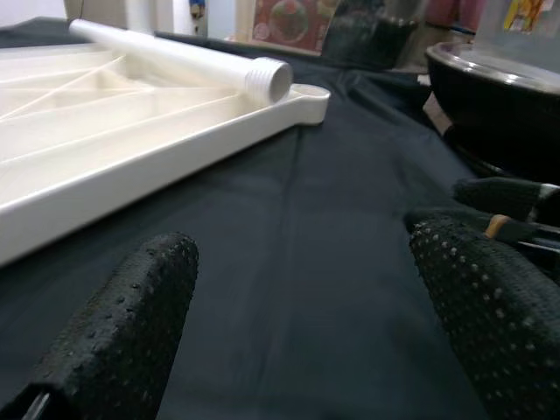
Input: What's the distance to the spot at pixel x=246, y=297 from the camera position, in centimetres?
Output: 18.4 centimeters.
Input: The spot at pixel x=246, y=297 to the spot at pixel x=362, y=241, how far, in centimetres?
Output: 8.8 centimeters.
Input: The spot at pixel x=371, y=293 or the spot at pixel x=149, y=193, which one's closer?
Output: The spot at pixel x=371, y=293.
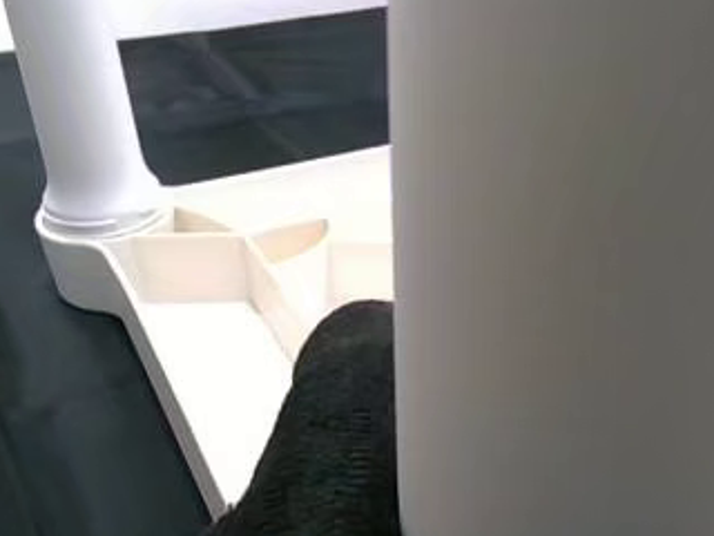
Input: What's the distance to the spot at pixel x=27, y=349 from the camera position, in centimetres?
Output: 35.0 centimeters.
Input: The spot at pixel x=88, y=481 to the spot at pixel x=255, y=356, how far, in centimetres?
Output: 6.4 centimeters.
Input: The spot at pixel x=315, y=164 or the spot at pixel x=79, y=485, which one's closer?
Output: The spot at pixel x=79, y=485.
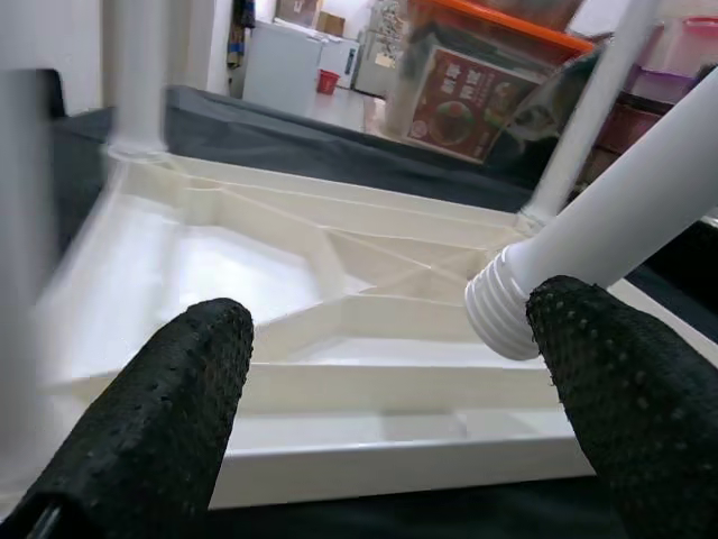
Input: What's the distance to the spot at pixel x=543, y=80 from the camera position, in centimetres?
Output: 81.1 centimeters.
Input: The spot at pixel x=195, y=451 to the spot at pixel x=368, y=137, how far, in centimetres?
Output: 70.8 centimeters.
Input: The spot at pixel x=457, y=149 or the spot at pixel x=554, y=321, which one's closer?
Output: The spot at pixel x=554, y=321.
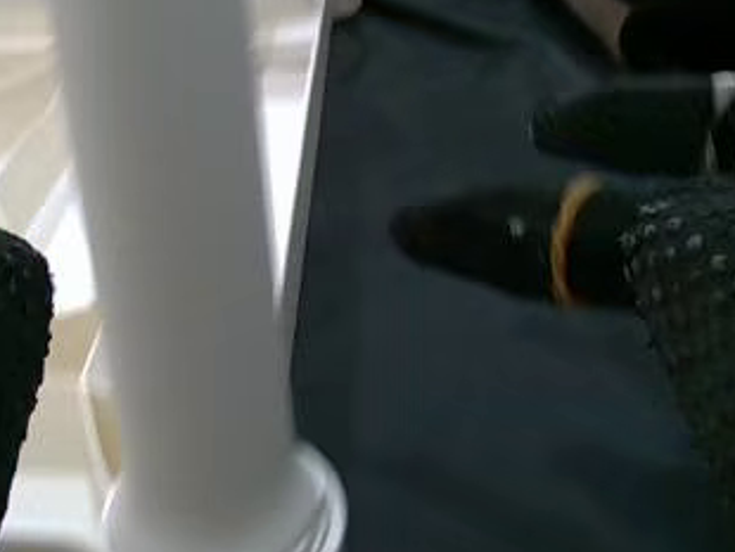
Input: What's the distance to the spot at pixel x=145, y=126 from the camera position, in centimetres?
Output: 16.2 centimeters.
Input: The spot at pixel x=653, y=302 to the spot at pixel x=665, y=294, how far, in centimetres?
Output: 0.2 centimeters.
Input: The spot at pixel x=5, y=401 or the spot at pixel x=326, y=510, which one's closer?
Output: The spot at pixel x=5, y=401.
